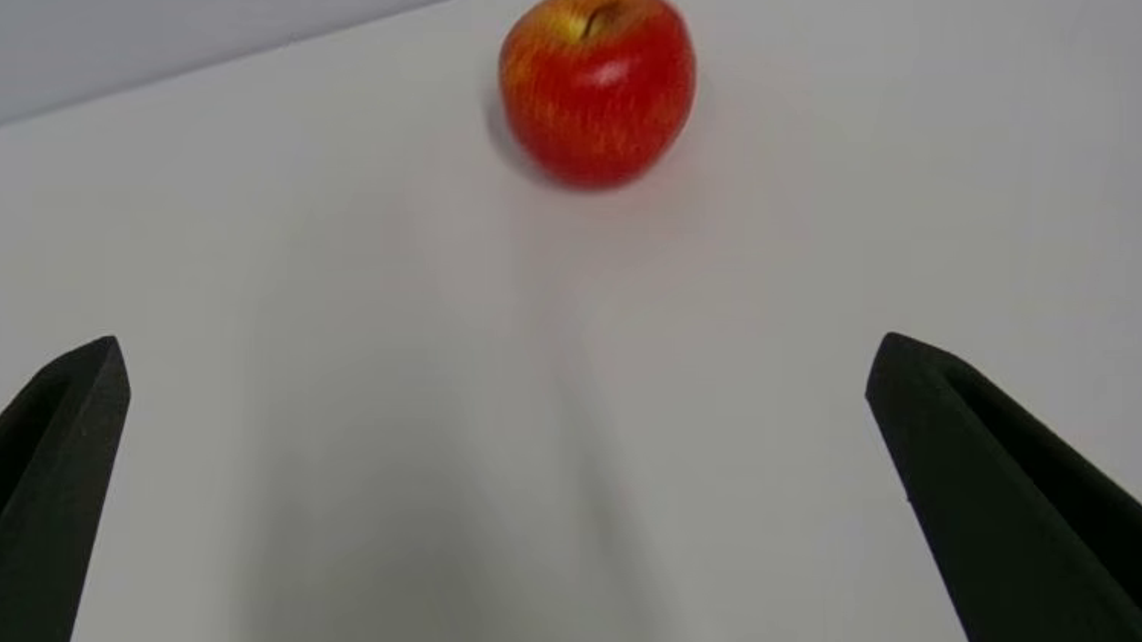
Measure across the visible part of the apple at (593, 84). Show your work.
True size ≈ 7.9 cm
Edge pixels: (498, 84), (695, 84)
Apparent size = 695 - 498 = 197 px
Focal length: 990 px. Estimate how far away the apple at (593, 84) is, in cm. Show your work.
Distance from the camera = focal length * true size / apparent size = 990 * 7.9 / 197 = 39.7 cm
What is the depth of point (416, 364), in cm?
40.0
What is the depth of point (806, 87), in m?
0.444
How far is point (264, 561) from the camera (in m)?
0.360
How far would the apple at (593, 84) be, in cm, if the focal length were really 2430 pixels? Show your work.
Distance from the camera = focal length * true size / apparent size = 2430 * 7.9 / 197 = 97.4 cm
